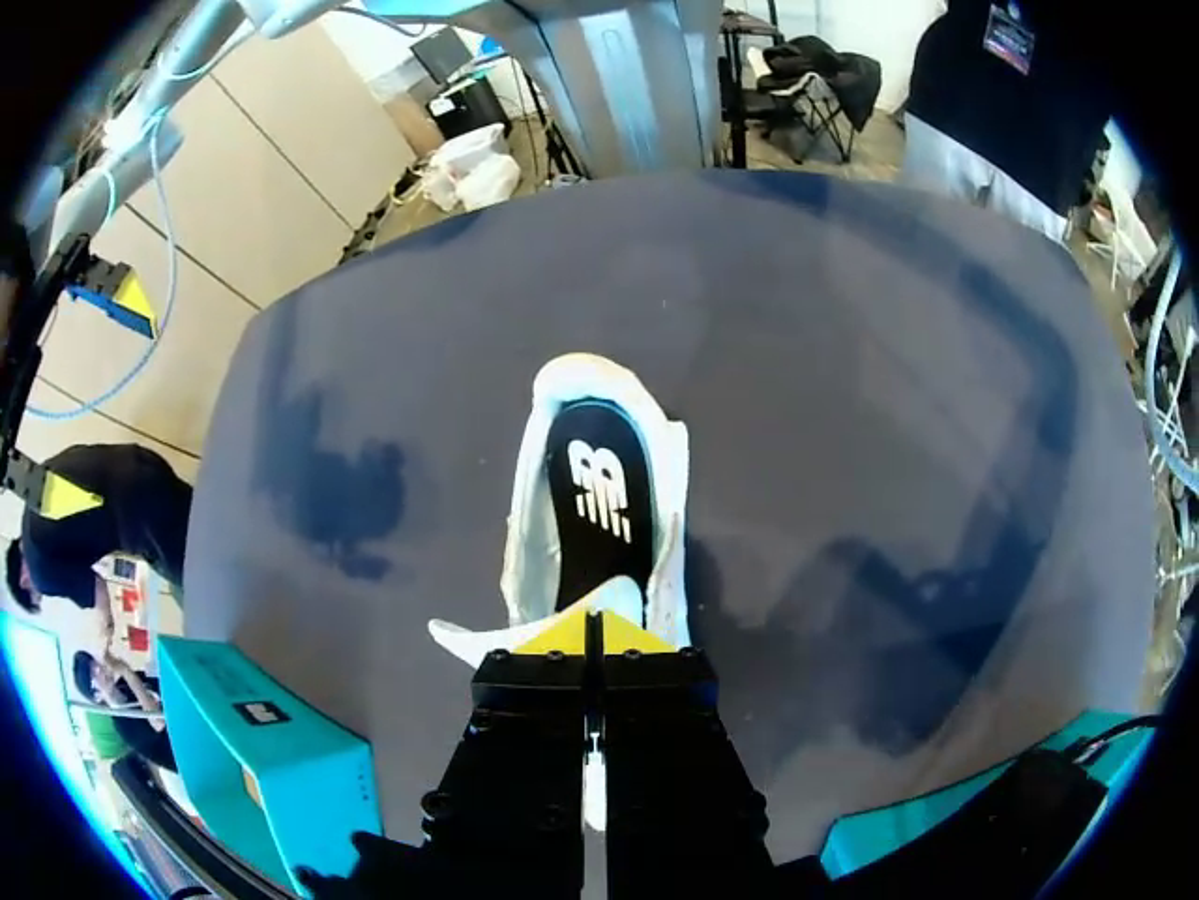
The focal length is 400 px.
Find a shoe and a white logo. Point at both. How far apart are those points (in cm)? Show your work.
Shoe: pixel (596, 514), depth ≈ 21.2 cm
White logo: pixel (596, 473), depth ≈ 21.0 cm
Difference across the image ≈ 2.2 cm
Depth difference = 21.2 - 21.0 = 0.2 cm
Straight-line distance = sqrt(difference across the image^2 + depth difference^2) = sqrt(2.2^2 + 0.2^2) = 2.2 cm
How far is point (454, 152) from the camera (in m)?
1.652
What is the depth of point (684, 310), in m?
0.312
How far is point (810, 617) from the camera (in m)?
0.219
